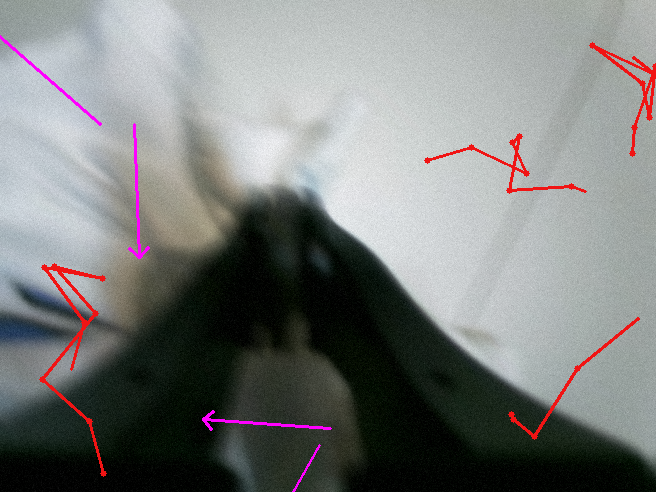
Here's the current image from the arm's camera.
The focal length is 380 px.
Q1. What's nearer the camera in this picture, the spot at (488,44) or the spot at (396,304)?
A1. the spot at (396,304)

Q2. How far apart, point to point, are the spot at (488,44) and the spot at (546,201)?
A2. 8.1 centimetres

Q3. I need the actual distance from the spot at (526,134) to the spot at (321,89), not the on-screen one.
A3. 10.2 centimetres

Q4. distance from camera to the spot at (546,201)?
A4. 19.6 centimetres

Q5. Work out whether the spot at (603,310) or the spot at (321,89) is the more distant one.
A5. the spot at (603,310)

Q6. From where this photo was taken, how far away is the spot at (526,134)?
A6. 19.2 centimetres

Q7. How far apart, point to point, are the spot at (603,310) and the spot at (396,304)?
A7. 18.2 centimetres

